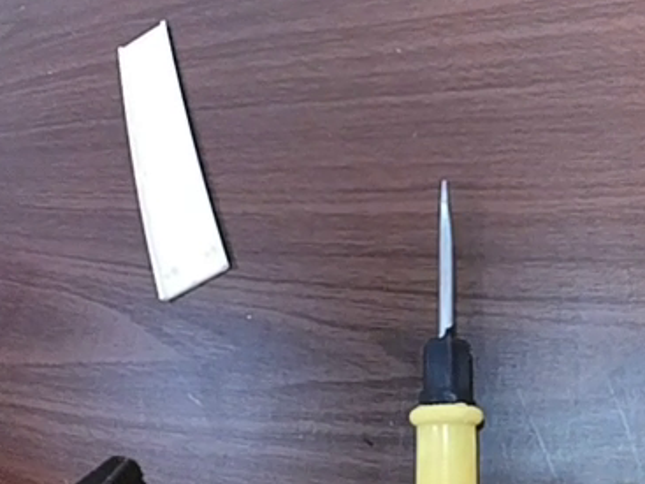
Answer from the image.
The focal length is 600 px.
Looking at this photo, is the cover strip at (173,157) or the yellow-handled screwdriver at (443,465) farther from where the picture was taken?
the cover strip

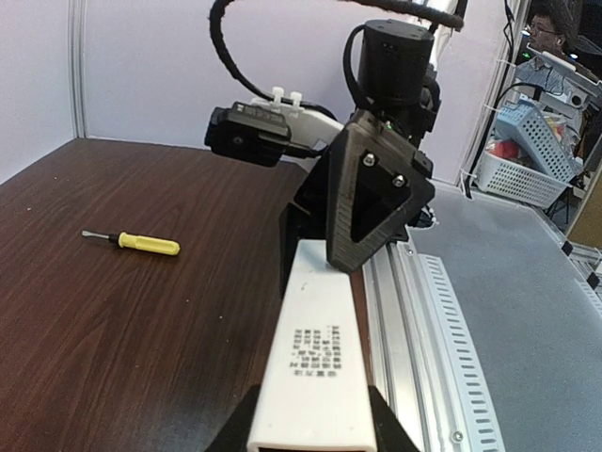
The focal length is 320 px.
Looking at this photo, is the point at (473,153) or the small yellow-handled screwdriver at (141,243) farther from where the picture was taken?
the point at (473,153)

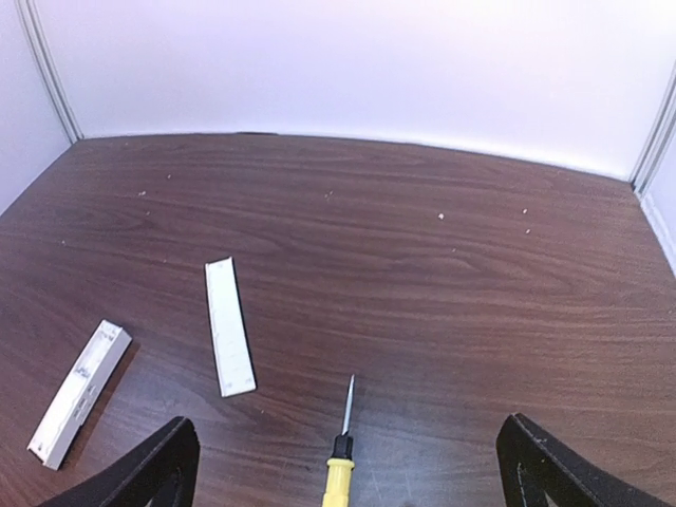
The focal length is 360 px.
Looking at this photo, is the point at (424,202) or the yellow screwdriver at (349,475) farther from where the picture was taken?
the point at (424,202)

